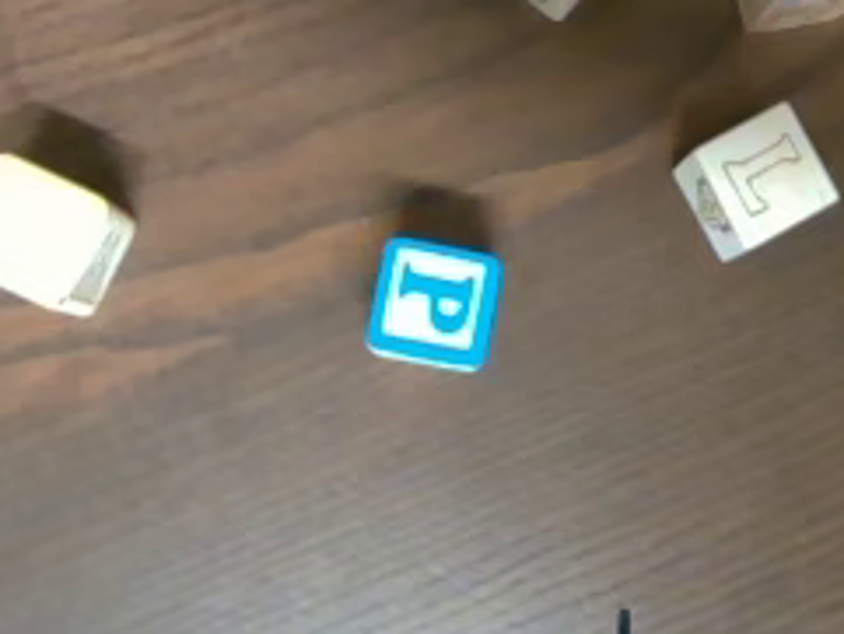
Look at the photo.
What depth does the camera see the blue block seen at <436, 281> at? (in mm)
Approx. 293 millimeters
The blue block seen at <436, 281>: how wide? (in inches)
Approx. 1.2 inches
